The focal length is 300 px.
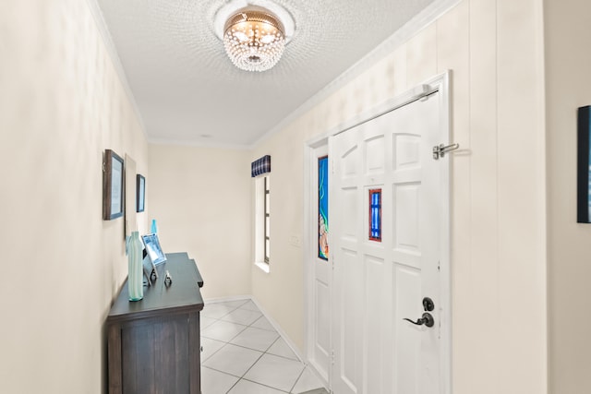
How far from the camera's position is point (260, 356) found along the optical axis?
3000 millimetres

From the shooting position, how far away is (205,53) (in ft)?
6.15

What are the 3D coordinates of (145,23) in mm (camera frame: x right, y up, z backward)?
(-781, 904, -1555)

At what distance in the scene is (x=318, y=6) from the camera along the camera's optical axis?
1.43 meters

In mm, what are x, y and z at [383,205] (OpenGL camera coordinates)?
(537, -51, -1817)

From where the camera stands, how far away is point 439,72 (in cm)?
143

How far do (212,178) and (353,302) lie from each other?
3305mm

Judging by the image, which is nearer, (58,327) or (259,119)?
(58,327)

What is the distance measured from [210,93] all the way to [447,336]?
240cm

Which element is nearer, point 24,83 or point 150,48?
point 24,83

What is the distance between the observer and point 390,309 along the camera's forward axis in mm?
1766

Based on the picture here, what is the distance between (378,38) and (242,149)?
347 centimetres

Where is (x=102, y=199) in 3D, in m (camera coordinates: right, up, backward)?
(-1.02, -0.01, -1.58)

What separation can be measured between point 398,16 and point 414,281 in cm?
137

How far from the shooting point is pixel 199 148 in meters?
4.68

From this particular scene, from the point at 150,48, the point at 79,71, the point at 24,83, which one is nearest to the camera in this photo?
the point at 24,83

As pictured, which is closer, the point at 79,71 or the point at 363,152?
the point at 79,71

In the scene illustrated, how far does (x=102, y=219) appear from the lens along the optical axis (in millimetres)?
1553

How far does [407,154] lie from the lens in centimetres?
165

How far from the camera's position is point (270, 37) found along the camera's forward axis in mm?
1497

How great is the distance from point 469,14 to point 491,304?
121 centimetres

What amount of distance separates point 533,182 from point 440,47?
2.53ft

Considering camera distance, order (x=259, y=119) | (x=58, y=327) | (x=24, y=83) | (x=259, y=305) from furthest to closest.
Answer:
(x=259, y=305)
(x=259, y=119)
(x=58, y=327)
(x=24, y=83)
